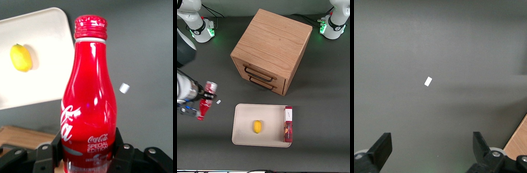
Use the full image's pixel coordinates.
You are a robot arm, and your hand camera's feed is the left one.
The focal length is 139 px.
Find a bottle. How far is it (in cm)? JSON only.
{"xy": [89, 104], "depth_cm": 10.6}
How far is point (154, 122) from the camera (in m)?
0.477
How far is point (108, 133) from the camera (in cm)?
11.3
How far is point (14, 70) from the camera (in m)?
0.441
